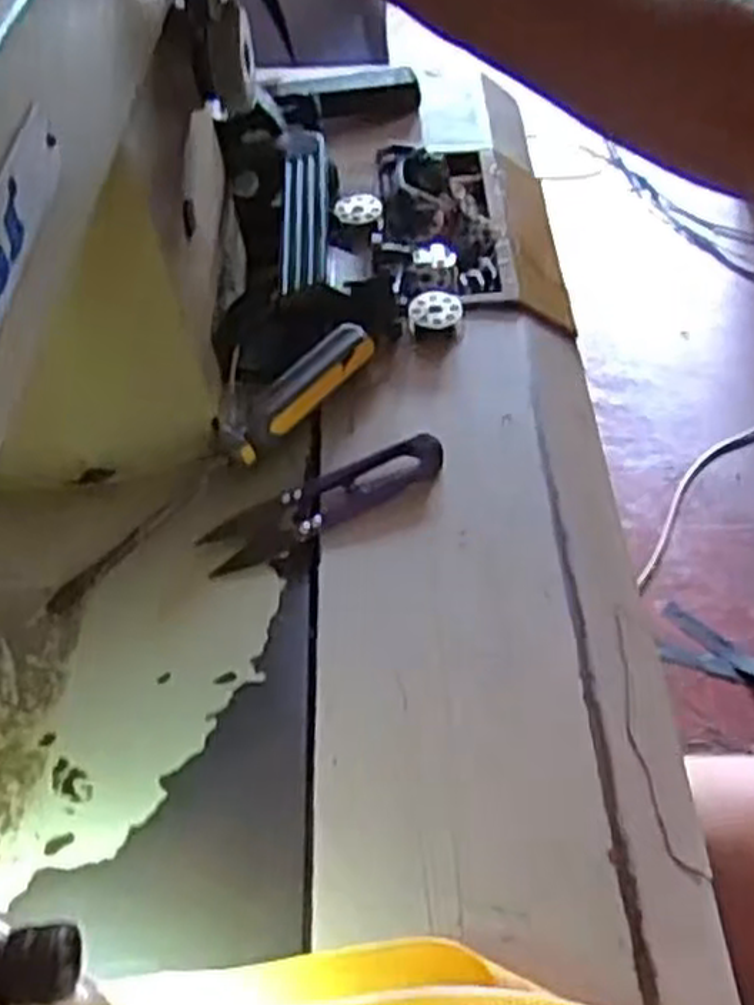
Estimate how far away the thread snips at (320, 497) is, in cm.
39.7
